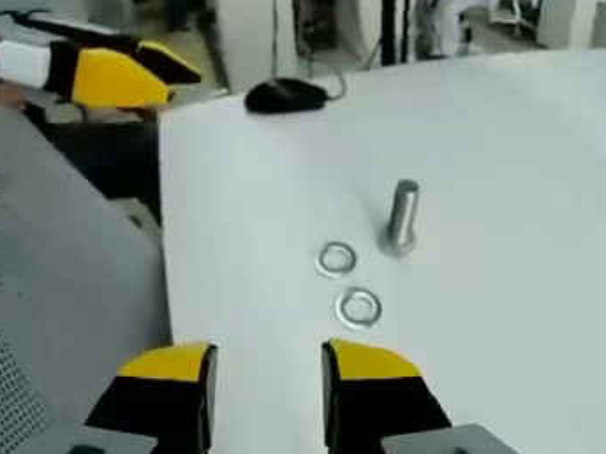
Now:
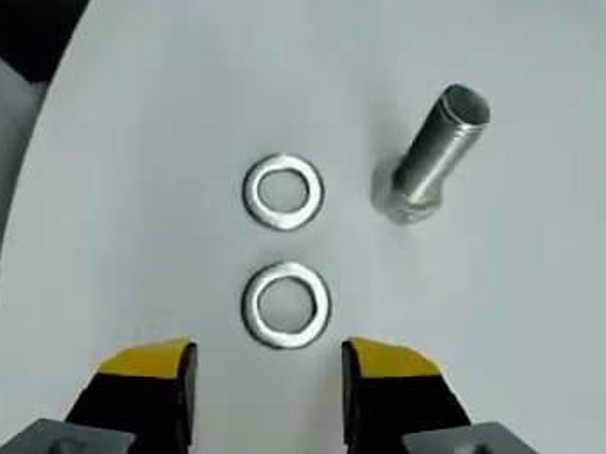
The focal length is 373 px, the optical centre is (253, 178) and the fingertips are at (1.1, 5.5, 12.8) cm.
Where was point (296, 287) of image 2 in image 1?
[360, 301]
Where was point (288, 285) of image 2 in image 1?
[356, 301]
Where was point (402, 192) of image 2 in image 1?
[394, 240]
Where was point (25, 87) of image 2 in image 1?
[147, 239]
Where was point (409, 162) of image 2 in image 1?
[393, 223]
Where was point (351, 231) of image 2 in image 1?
[375, 267]
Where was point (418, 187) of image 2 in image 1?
[400, 234]
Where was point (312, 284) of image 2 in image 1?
[366, 295]
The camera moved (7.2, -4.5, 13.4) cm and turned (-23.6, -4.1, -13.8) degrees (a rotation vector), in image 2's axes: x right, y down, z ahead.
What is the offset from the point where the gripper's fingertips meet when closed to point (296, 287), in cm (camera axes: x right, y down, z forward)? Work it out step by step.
Match in image 1: (360, 301)
Lens distortion: too large to triangulate
Estimated depth ≈ 14.7 cm
Right of the camera ≈ 1.7 cm
Down from the camera ≈ 4.5 cm
From the fingertips = (right, down, depth) − fingertips = (1.7, 4.5, 14.7) − (1.1, 5.5, 12.8) = (0.6, -1.0, 1.9) cm
Between the fingers? no
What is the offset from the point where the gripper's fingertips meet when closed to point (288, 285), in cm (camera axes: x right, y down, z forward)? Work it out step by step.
Match in image 1: (356, 301)
Lens distortion: too large to triangulate
Estimated depth ≈ 14.7 cm
Right of the camera ≈ 1.4 cm
Down from the camera ≈ 4.4 cm
From the fingertips = (right, down, depth) − fingertips = (1.4, 4.4, 14.7) − (1.1, 5.5, 12.8) = (0.3, -1.1, 1.9) cm
Between the fingers? no
